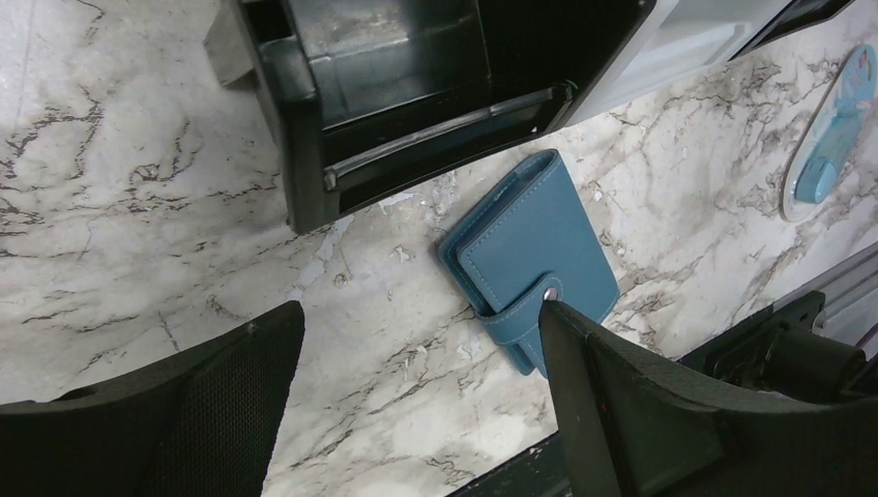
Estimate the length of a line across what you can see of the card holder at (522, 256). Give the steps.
Physical span ≈ 7.7 cm
Edge pixels: (473, 307), (593, 229)
Apparent span = √((593 - 473)² + (307 - 229)²) = 143 px
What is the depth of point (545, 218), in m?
0.217
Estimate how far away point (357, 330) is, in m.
0.200
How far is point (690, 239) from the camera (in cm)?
32.0
